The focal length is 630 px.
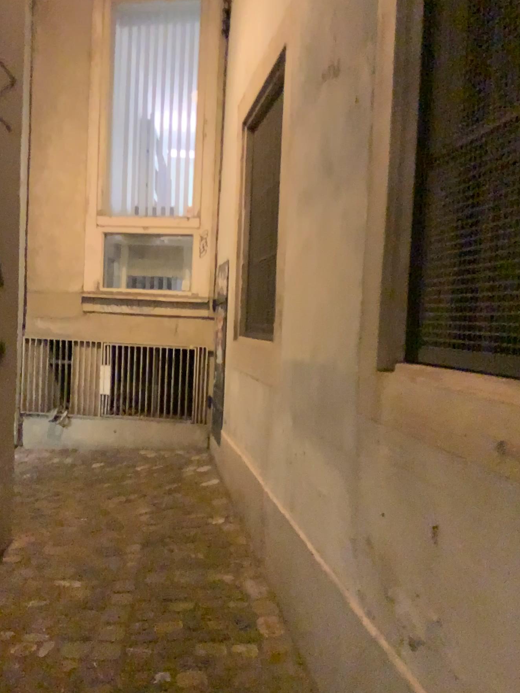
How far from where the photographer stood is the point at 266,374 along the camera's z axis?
9.14 ft

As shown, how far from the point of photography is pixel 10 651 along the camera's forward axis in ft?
6.64

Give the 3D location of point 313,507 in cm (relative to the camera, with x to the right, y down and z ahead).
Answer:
(17, 52, 201)

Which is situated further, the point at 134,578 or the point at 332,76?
the point at 134,578

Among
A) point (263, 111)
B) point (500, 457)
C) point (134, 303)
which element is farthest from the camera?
point (134, 303)

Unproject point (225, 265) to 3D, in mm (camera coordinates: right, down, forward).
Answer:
(-224, -527, 4058)

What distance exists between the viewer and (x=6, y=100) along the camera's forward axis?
255cm

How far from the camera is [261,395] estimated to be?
289 centimetres

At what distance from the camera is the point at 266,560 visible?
102 inches

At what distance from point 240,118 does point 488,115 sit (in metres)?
2.33

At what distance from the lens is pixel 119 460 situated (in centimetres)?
444

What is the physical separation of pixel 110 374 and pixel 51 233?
1227 mm

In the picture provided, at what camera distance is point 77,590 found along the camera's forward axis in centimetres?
245

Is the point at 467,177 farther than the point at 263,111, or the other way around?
the point at 263,111

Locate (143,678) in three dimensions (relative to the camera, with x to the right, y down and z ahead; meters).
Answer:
(-0.36, 1.03, 1.93)

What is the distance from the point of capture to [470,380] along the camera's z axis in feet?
3.76

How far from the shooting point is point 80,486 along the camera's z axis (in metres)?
3.84

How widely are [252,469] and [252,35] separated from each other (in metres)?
2.17

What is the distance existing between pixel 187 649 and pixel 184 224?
3300 mm

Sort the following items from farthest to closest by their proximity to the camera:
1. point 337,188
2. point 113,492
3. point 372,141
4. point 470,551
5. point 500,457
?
point 113,492, point 337,188, point 372,141, point 470,551, point 500,457

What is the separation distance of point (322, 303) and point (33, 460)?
320 cm

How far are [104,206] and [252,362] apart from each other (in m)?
2.44
